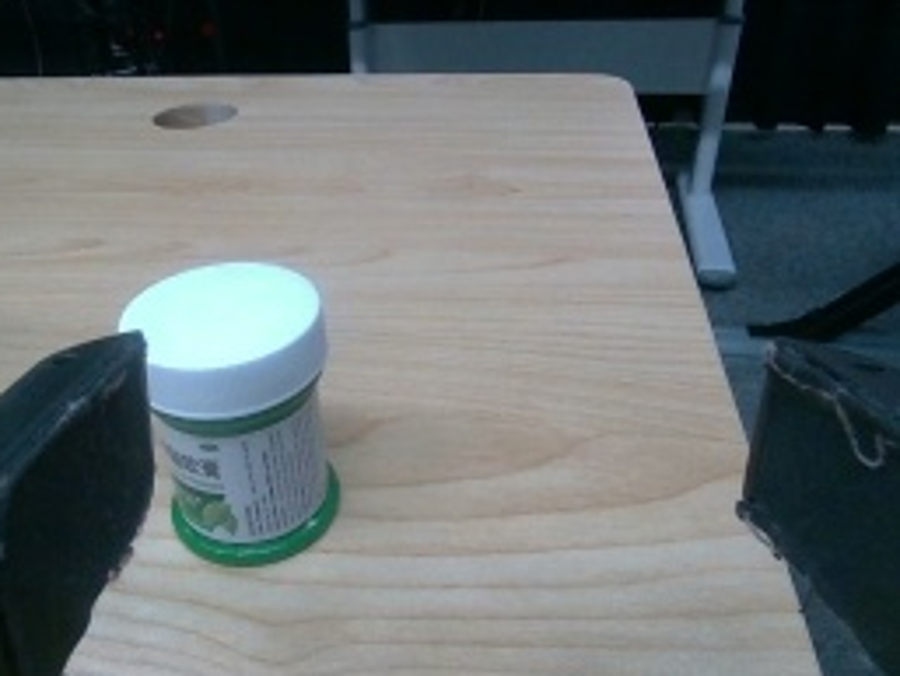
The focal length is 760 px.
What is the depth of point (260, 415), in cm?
14.7
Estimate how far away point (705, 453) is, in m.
0.189
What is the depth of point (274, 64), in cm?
181.1
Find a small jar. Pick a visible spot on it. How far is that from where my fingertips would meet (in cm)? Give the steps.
Where the fingertips would meet: at (433, 387), depth: about 11.2 cm
Small jar: at (229, 316), depth: about 15.2 cm
Ahead = object depth - fingertip depth = 15.2 - 11.2 = 4.0 cm
Right of the fingertips: about -3.8 cm
Down from the fingertips: about -1.2 cm
Straight-line distance = sqrt(ahead^2 + right^2 + down^2) = sqrt(4.0^2 + (-3.8)^2 + (-1.2)^2) = 5.6 cm
